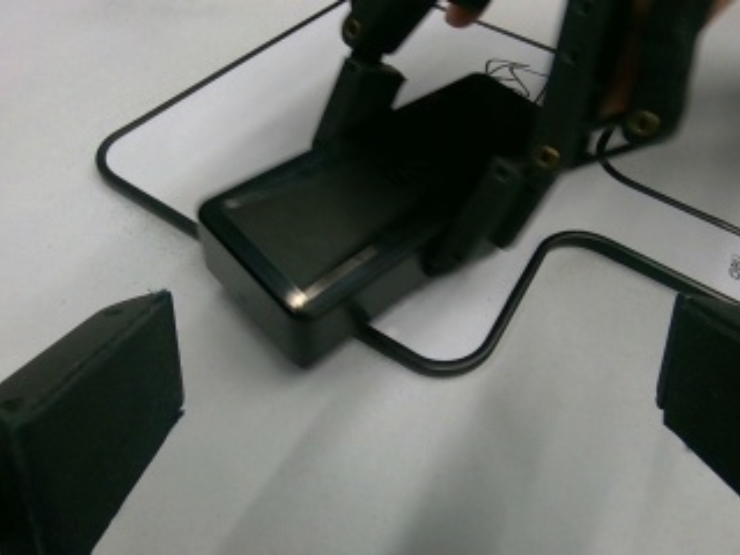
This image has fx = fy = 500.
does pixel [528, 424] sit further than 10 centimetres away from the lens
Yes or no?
Yes.
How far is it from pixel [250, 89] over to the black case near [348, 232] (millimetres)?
120 millimetres.
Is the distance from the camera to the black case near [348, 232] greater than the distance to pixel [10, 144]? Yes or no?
No.
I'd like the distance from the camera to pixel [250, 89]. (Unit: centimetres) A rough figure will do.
22 centimetres.
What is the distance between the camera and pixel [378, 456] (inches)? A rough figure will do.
5 inches.
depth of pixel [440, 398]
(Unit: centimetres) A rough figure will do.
14 centimetres.
